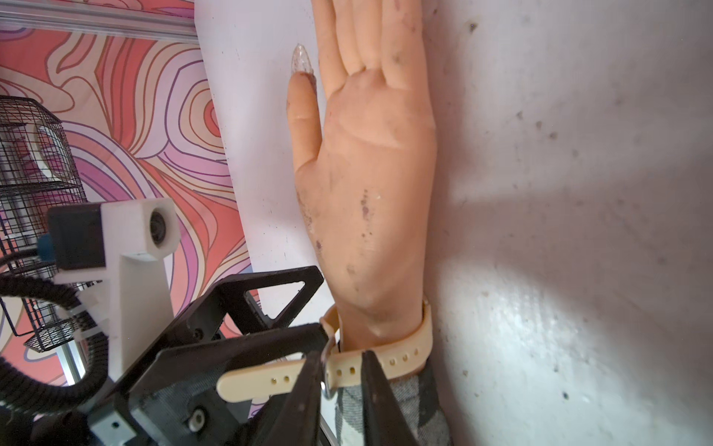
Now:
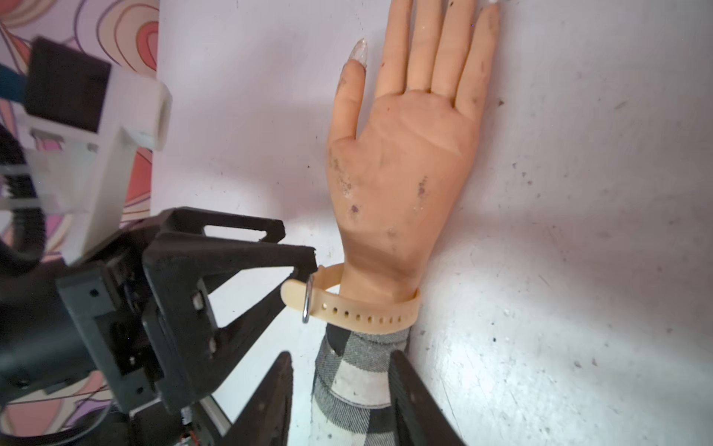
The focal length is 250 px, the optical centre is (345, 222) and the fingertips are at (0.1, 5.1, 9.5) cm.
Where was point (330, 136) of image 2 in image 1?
[294, 167]
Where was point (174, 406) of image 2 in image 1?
out of view
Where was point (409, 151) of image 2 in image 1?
[351, 160]
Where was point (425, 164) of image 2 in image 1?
[364, 172]
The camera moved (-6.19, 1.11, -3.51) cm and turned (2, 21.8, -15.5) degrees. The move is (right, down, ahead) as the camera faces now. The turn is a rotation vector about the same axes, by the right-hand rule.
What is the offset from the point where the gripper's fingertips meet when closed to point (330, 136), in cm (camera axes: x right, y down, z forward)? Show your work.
Match in image 1: (294, 167)
Lens distortion: small
With the camera's turn undone = (294, 167) rotated by (-2, -21.8, 15.5) degrees = (202, 141)
Disparity in x = 202 - 330 = -128 px
Pixels from centre = 202 - 345 = -143 px
Depth = (focal length * move right - pixels from centre * move ahead) / disparity = (250 * (-6.19) - (-143) * (-3.51)) / (-128) = (-1547.5 - 501.93) / (-128) = -2049.43 / (-128) = 16.0 cm
Right of the camera: about -0.9 cm
Down from the camera: about -5.1 cm
Offset = (right, down, depth) - fingertips = (-0.9, -5.1, 16.0) - (0.1, 5.1, 9.5) = (-1.0, -10.2, 6.5) cm
Between the fingers? no
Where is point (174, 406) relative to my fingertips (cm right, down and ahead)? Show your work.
Match in image 1: out of view, so can't triangulate
Estimated depth: about 11.0 cm
Right of the camera: about -7.5 cm
Down from the camera: about 7.6 cm
Offset = (right, down, depth) - fingertips = (-7.5, 7.6, 11.0) - (0.1, 5.1, 9.5) = (-7.6, 2.5, 1.5) cm
Between the fingers? no
